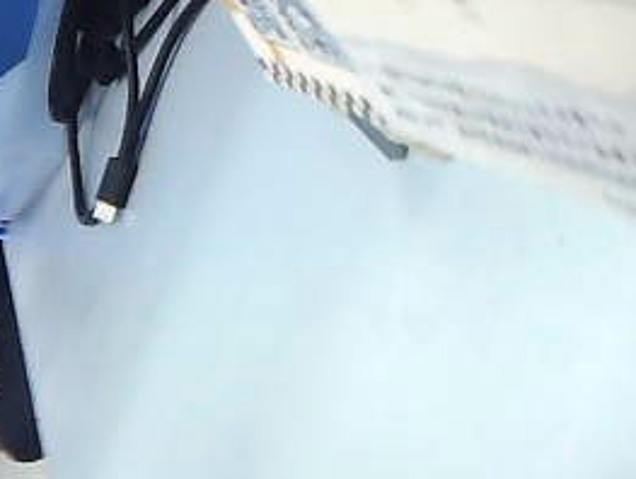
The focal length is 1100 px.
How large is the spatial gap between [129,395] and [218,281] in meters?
0.063

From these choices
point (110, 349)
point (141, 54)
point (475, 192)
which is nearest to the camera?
point (475, 192)

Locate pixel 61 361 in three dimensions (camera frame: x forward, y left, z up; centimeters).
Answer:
(42.6, 9.6, -4.5)

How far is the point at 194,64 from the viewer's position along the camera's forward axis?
36.8cm

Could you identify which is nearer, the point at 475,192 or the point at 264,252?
the point at 475,192

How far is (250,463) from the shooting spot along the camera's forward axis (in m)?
0.264

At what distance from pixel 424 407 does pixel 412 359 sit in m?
0.011

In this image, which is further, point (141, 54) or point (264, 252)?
point (141, 54)

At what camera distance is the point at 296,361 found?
255 mm

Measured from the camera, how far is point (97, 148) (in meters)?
0.445

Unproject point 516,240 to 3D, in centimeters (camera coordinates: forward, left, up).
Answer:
(19.2, -3.5, 0.0)

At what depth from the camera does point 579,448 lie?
0.168 metres

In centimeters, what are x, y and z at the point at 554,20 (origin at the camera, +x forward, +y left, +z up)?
(9.6, -2.1, 1.9)

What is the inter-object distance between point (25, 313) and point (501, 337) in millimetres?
339

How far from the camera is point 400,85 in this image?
156 millimetres

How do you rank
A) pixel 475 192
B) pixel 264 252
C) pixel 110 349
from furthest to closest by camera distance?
pixel 110 349 → pixel 264 252 → pixel 475 192

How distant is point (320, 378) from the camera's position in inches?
9.58

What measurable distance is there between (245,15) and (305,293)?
83 mm

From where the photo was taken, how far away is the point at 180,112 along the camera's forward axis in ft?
1.220

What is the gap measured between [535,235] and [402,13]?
71 mm

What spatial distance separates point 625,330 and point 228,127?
18.4cm

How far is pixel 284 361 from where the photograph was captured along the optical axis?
26.0cm
